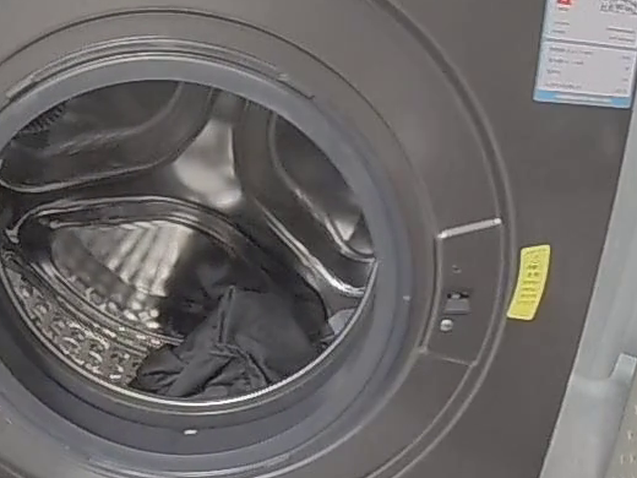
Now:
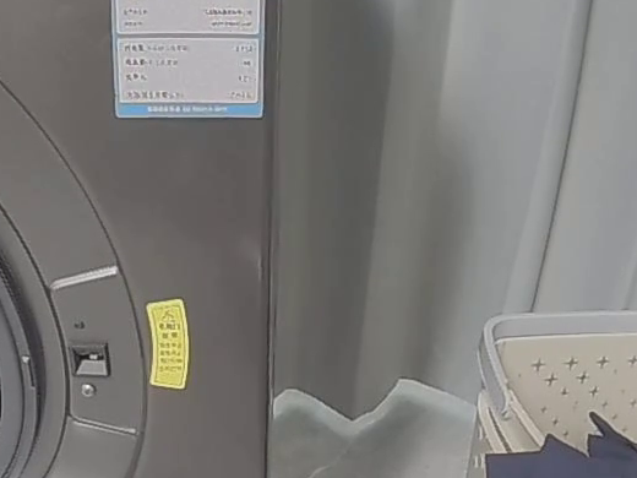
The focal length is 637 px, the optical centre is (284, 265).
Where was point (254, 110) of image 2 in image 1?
[625, 103]
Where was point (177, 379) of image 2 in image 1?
[528, 312]
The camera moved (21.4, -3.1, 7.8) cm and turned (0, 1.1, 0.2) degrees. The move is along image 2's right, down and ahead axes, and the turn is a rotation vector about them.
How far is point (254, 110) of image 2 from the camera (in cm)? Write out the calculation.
In image 1: (625, 103)
Lens distortion: too large to triangulate
Depth by eye ≈ 28.0 cm
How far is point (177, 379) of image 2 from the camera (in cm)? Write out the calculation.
In image 1: (528, 312)
Lens distortion: too large to triangulate
Depth by eye ≈ 34.0 cm
